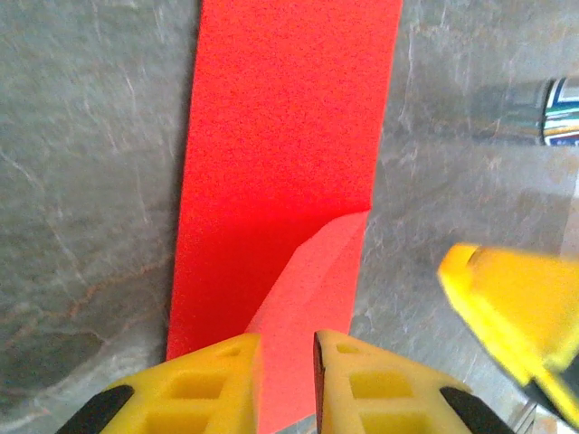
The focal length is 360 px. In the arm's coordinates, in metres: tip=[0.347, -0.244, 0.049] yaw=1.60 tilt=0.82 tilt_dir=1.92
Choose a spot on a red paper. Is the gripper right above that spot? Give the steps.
Red paper: pixel (292, 74)
Going straight down, the gripper lands at: (218, 309)
Gap right in the picture ≈ 0.036 m
Gap up in the picture ≈ 0.076 m
Picture right, in the arm's axes = (cos(yaw), sin(yaw)) = (cos(1.60), sin(1.60)) = (-0.029, 1.000)
Picture up, in the arm's axes = (-sin(yaw), cos(yaw)) = (-1.000, -0.029)
Move = gap right · picture right + gap up · picture up = 0.036 · (-0.029, 1.000) + 0.076 · (-1.000, -0.029) = (-0.077, 0.034) m
Target = tip + move = (0.347, -0.244) + (-0.077, 0.034) = (0.270, -0.210) m
Length of the move = √((-0.077)² + 0.034²) = 0.084 m
Lined up (within 0.02 m)? 0.084 ≥ 0.02, so no
